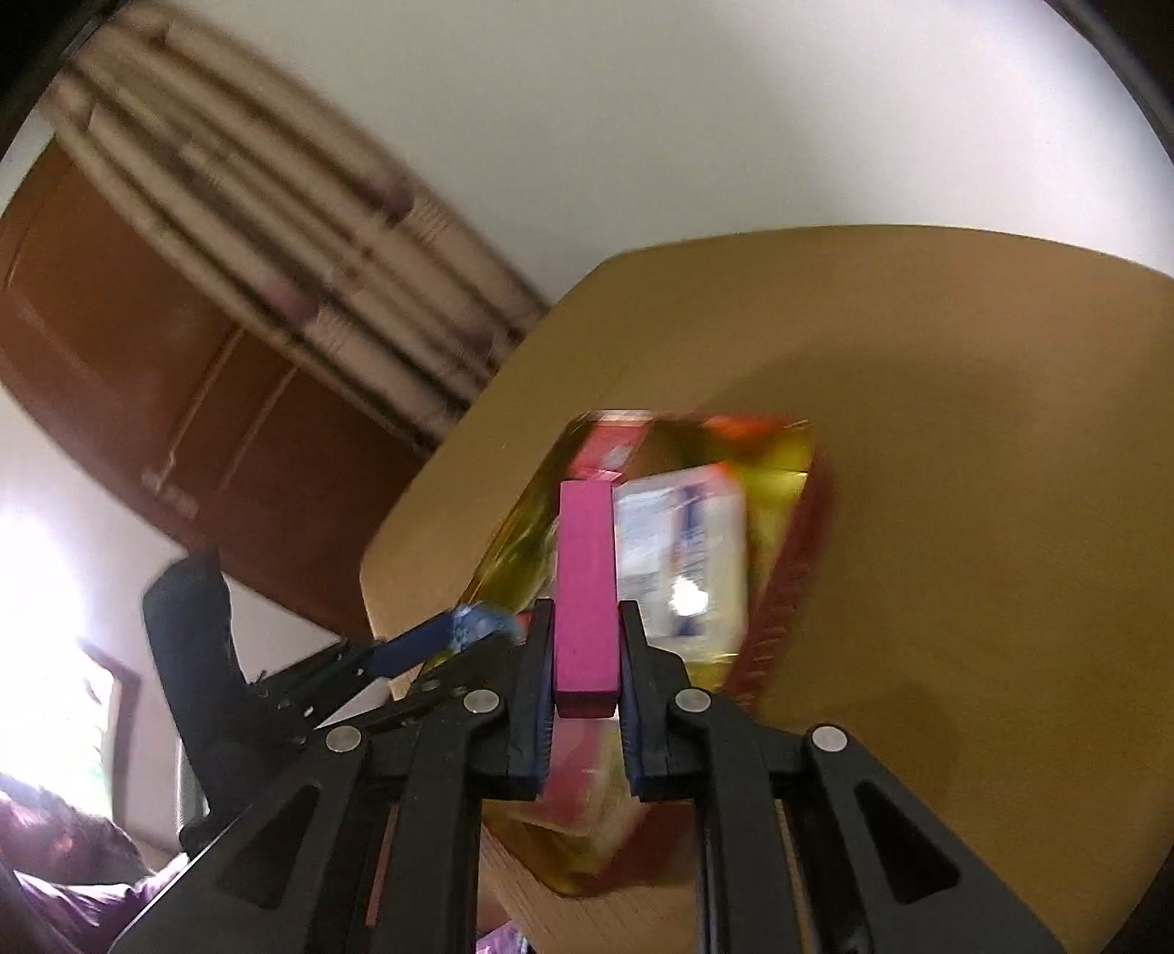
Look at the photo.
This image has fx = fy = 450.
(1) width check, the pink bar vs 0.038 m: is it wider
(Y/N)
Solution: N.
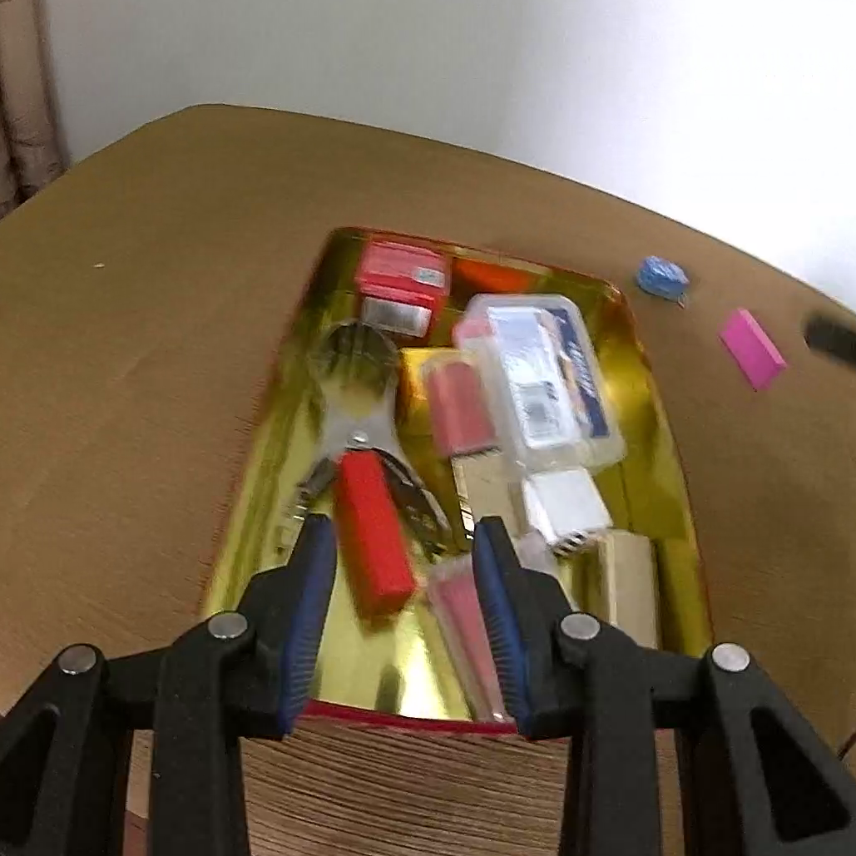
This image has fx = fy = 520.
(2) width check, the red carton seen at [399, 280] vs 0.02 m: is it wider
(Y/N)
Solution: Y.
